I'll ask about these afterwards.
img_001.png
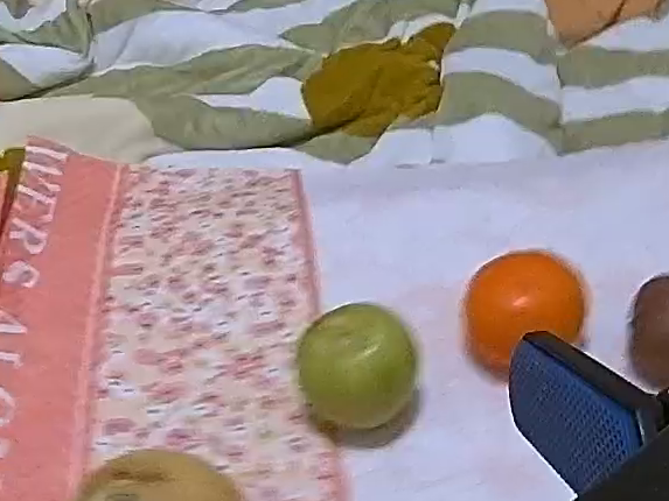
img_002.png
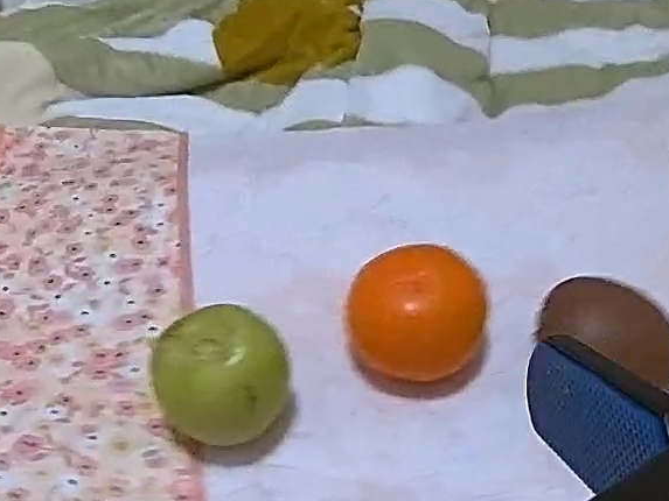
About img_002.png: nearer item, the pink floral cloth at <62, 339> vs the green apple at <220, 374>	The green apple
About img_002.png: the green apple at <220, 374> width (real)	5.2cm
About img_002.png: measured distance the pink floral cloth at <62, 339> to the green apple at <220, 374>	9.7cm
